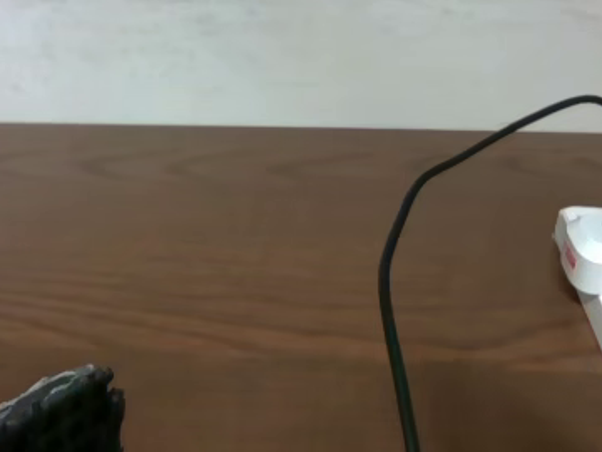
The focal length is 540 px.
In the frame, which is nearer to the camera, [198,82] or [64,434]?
[64,434]

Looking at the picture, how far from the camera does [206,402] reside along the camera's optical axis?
30.4 centimetres

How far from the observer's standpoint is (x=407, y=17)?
0.539 m

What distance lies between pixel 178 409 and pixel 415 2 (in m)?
0.434

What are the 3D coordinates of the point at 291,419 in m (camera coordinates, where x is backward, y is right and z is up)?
(-0.288, -0.004, -0.101)

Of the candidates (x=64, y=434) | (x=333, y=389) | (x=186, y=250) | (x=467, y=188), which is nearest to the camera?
(x=64, y=434)

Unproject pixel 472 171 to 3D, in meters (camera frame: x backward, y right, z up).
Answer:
(-0.495, 0.162, 0.051)

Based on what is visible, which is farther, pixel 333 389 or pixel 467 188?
pixel 467 188

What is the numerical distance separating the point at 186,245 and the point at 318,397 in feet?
0.610

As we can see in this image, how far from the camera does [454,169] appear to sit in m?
0.501

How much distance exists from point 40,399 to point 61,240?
1.319ft

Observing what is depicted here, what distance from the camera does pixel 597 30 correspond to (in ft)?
1.684

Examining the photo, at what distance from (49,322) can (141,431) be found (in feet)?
0.400

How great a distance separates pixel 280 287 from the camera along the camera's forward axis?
382 mm

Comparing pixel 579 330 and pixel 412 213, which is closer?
pixel 579 330

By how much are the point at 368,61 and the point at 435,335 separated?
34.2cm

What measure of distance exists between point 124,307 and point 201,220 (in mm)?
110

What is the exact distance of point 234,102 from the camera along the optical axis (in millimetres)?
617

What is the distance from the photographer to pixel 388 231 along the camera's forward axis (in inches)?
16.72

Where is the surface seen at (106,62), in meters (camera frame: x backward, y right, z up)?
(-0.618, -0.210, 0.178)

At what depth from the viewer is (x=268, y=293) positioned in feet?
1.233

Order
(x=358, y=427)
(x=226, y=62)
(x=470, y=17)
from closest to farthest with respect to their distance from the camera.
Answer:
1. (x=358, y=427)
2. (x=470, y=17)
3. (x=226, y=62)

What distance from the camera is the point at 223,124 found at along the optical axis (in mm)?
634
